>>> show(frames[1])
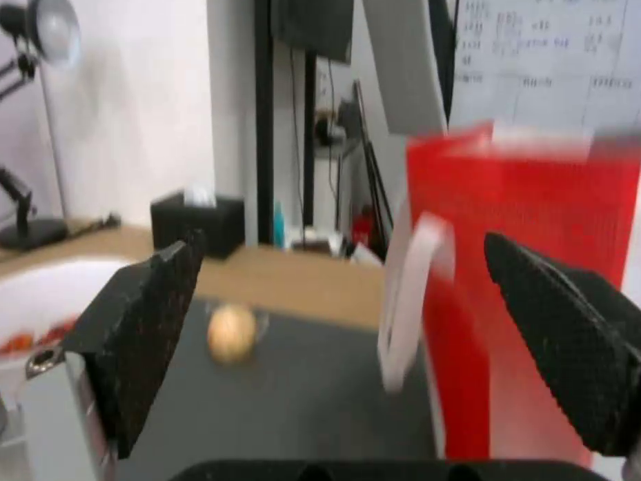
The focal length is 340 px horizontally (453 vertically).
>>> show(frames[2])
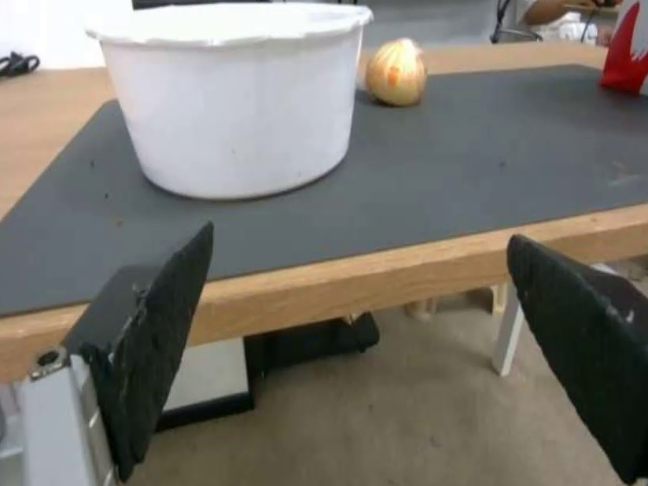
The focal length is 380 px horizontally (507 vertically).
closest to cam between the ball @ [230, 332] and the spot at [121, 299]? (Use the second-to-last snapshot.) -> the spot at [121, 299]
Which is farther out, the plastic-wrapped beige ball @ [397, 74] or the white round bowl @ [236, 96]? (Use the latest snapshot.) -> the plastic-wrapped beige ball
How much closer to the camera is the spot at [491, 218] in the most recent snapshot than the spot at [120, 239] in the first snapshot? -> 63.0 cm
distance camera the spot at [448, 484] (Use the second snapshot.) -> 95.5 cm
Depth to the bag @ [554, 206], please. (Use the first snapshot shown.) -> 16.1 cm
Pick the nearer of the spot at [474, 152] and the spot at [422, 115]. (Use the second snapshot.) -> the spot at [474, 152]
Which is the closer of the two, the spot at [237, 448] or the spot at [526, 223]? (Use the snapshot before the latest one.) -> the spot at [526, 223]
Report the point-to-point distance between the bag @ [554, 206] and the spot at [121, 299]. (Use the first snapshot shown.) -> 18.2 cm
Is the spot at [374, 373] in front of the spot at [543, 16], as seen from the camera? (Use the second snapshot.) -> yes
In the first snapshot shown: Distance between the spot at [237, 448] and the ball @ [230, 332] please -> 13.6 cm
